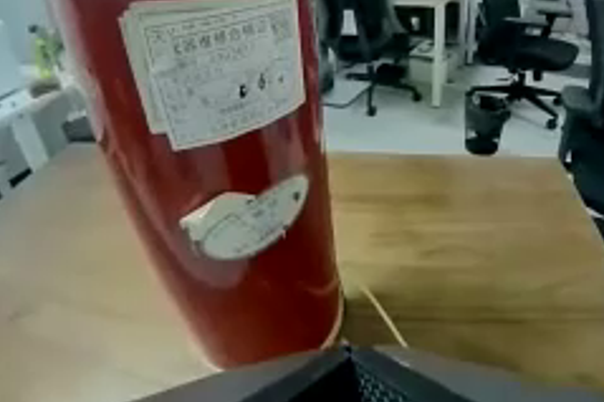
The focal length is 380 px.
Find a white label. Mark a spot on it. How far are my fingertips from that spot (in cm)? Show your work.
Where the fingertips would meet: at (372, 323), depth ≈ 11.0 cm
White label: at (216, 61), depth ≈ 14.1 cm
Forward = object depth − fingertip depth = 14.1 − 11.0 = 3.1 cm
Right of the fingertips ≈ -5.8 cm
Down from the fingertips ≈ -8.6 cm
Straight-line distance = √(forward² + right² + down²) = √(3.1² + (-5.8)² + (-8.6)²) = 10.8 cm
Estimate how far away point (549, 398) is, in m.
0.067
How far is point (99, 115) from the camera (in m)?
0.152
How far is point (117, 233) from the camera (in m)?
0.498
